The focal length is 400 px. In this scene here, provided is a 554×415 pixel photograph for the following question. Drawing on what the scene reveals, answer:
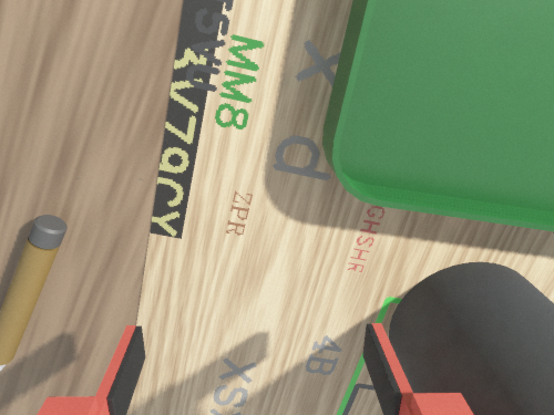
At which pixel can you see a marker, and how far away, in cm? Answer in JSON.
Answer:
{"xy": [23, 291], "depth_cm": 16.0}

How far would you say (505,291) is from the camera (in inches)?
6.45

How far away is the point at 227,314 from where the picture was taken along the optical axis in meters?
0.19

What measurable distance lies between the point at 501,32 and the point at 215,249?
0.437 feet

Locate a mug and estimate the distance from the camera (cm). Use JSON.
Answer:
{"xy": [510, 361], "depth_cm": 13.6}

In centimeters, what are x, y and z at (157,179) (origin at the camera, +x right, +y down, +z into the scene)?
(-4.7, -1.1, 15.7)

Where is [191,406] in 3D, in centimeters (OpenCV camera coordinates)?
(-4.4, 10.2, 20.8)

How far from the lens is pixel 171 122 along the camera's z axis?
14.8 cm

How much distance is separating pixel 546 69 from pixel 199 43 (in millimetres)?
124

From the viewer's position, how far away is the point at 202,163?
0.510ft

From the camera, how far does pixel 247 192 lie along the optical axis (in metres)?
0.16

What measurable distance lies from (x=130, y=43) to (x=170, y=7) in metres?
0.02

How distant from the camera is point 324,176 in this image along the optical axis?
16.1 cm

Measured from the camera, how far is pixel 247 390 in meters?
0.21

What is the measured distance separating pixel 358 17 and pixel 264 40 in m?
0.03

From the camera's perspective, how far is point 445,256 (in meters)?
0.18
